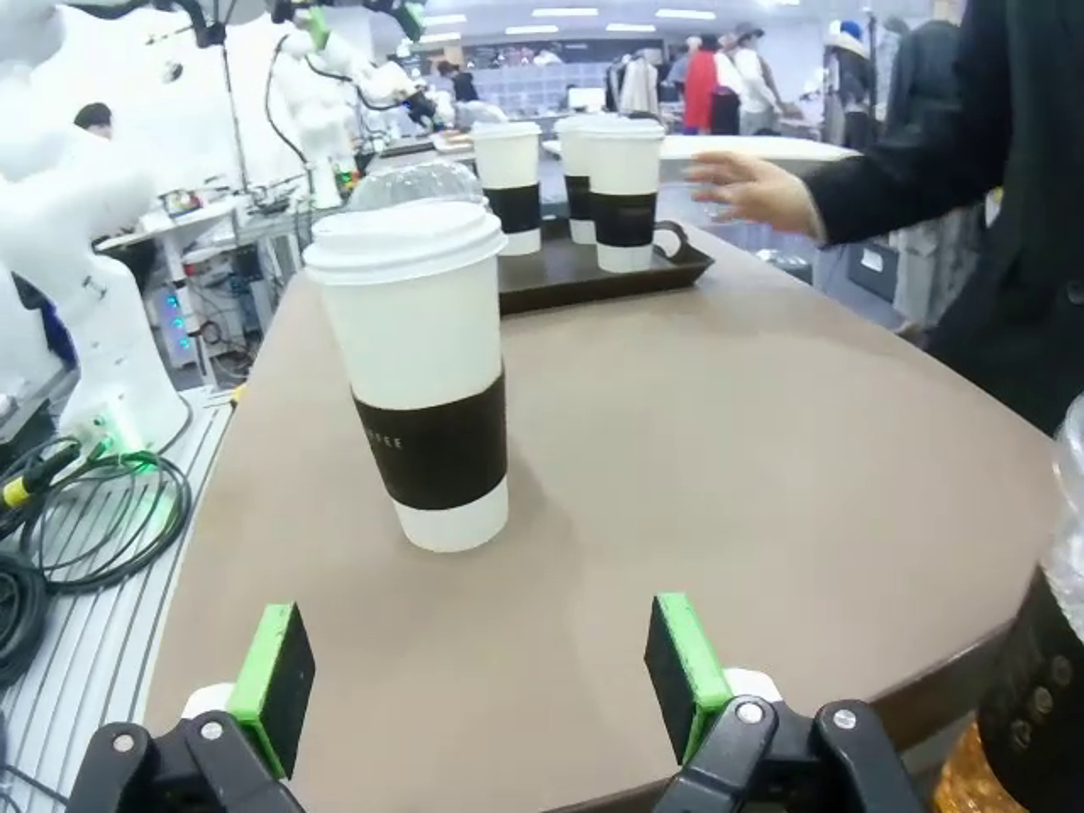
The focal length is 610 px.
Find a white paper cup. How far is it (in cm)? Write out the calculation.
Pixel: (420, 395)
Edge pixels: (350, 388), (501, 336)
Apparent span = sqrt((501 - 350)^2 + (388 - 336)^2) = 160 px
Actual span ≈ 7.2 cm
Depth = focal length * actual span / apparent span = 610 * 7.2 / 160 = 27.4 cm
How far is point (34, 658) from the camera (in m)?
0.402
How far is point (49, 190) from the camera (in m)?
0.493
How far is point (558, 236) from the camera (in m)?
0.838
